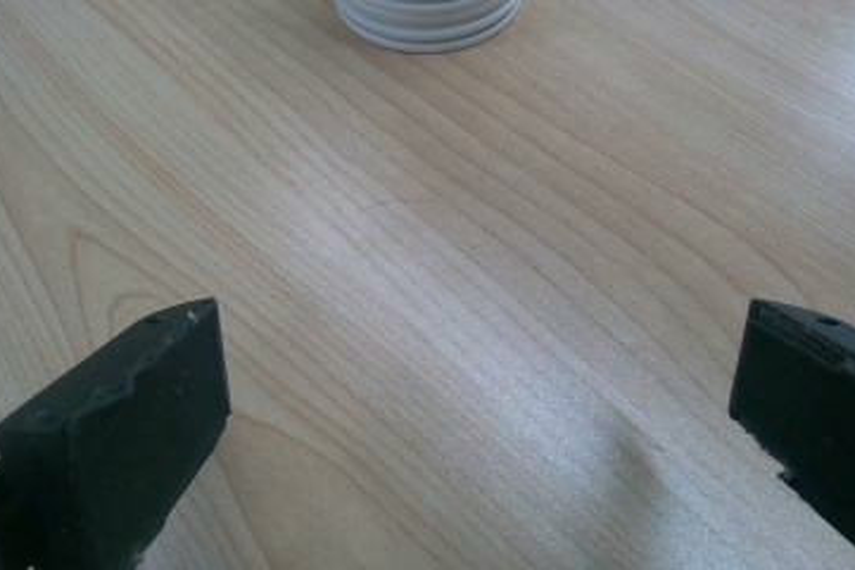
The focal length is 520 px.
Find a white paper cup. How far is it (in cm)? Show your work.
Location: (419, 27)
Opposite edges: (347, 26), (507, 26)
Apparent size = 507 - 347 = 160 px
Physical size ≈ 5.8 cm
Distance from the camera = focal length × physical size / apparent size = 520 × 5.8 / 160 = 18.9 cm
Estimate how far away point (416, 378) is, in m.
0.13
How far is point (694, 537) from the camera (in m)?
0.11
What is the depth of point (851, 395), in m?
0.07
